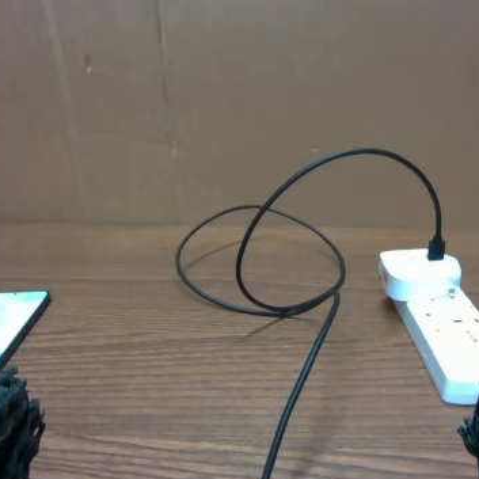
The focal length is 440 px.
Input: Is the small elongated white power strip at pixel (470, 360) found on the right side of the jaws from the camera's view?
1. Yes 2. No
Output: 1
Input: Is the gripper going to be short of the small elongated white power strip at pixel (470, 360) even after moving 6 in in the direction it points?
1. No 2. Yes
Output: 2
